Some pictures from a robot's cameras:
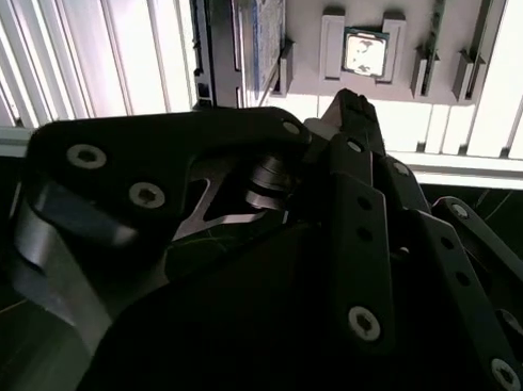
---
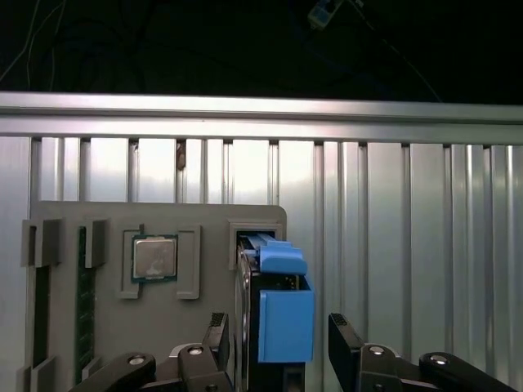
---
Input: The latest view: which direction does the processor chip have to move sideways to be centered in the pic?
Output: Right
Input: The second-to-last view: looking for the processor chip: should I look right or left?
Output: Right
